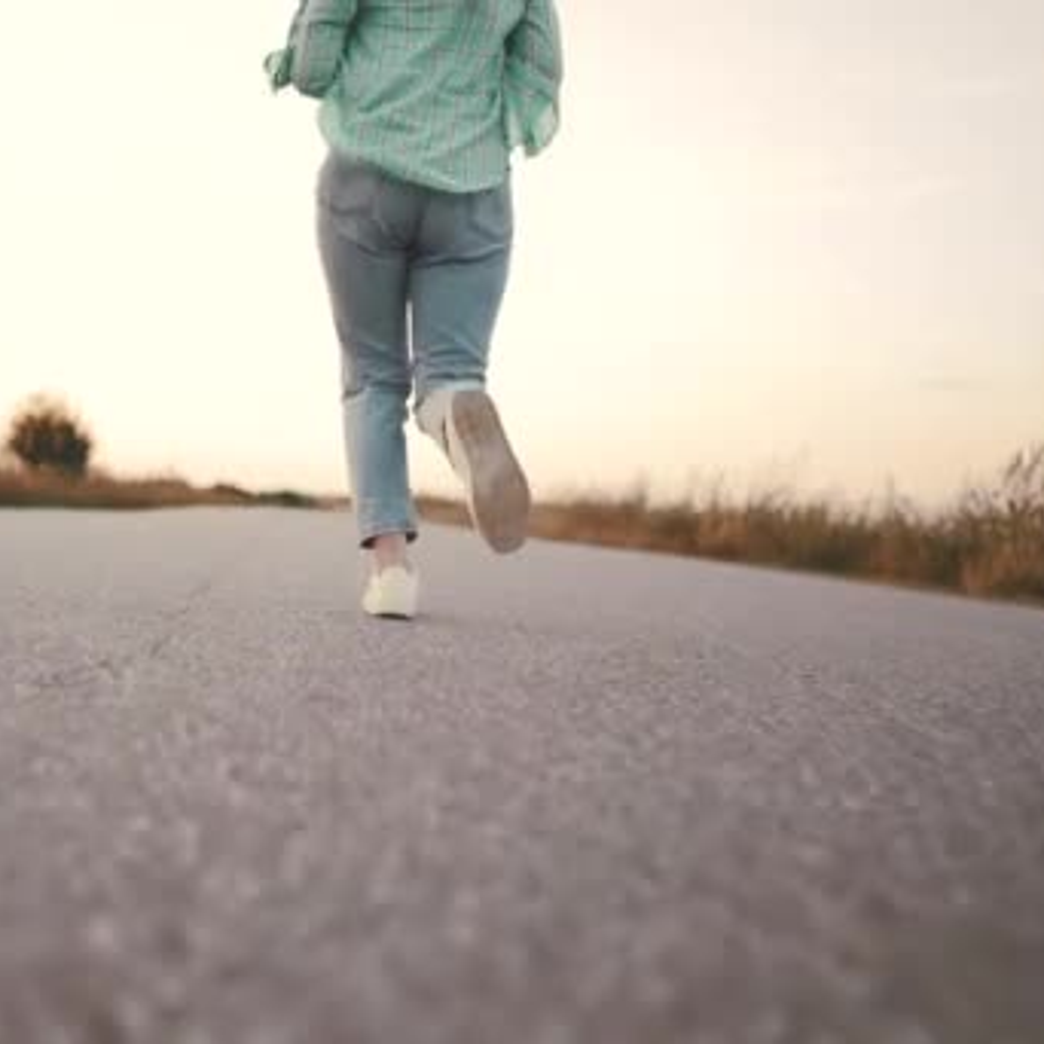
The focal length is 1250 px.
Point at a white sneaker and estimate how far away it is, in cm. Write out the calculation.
Location: (483, 465)
Edges: (450, 392), (517, 547)
Apparent span = √((517 − 450)² + (547 − 392)²) = 169 px
True span ≈ 27.9 cm
Distance = focal length × true span ÷ apparent span = 1250 × 27.9 ÷ 169 = 206.4 cm
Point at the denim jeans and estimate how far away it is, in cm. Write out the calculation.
Location: (404, 312)
Edges: (380, 535), (419, 187)
Apparent span = √((419 − 380)² + (535 − 187)²) = 350 px
True span ≈ 61.3 cm
Distance = focal length × true span ÷ apparent span = 1250 × 61.3 ÷ 350 = 218.9 cm
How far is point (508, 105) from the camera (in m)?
2.21
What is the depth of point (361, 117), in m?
2.11
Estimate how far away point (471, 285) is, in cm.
217.9
